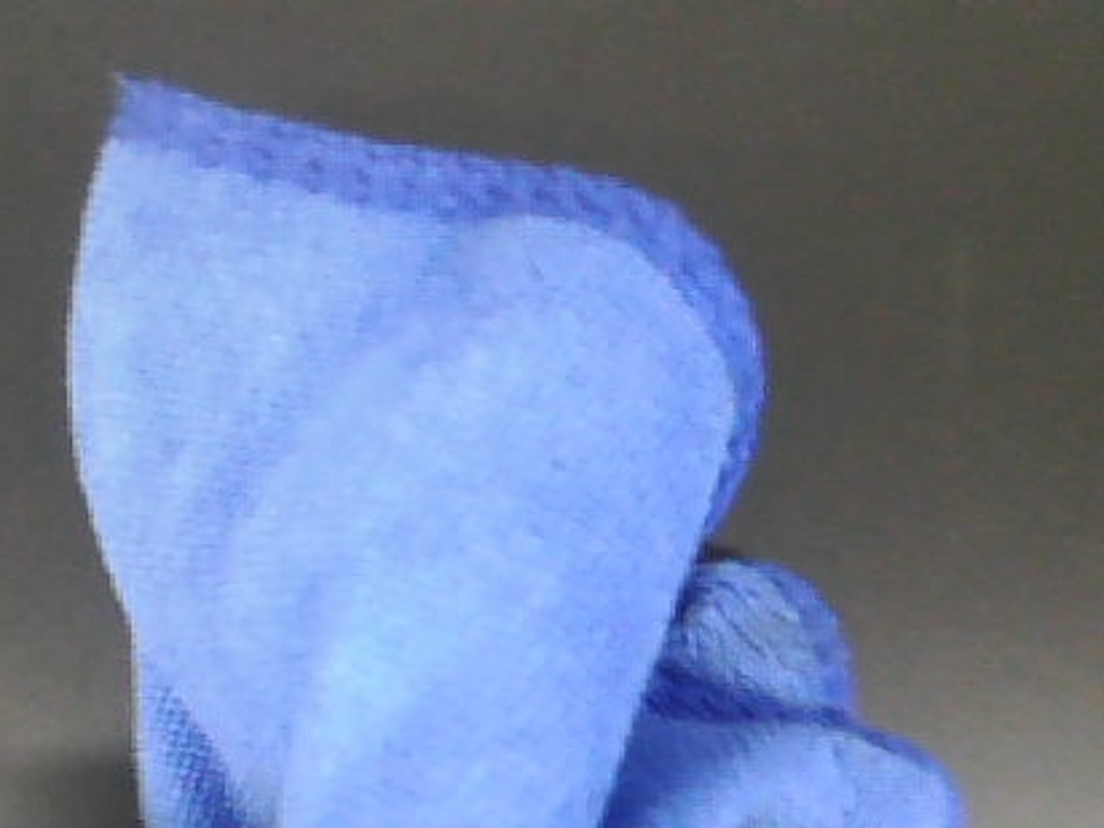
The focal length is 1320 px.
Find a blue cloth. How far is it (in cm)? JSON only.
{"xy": [419, 403], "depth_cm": 11.3}
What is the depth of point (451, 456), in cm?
11.0
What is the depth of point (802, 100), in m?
0.17
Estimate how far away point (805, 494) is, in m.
0.17
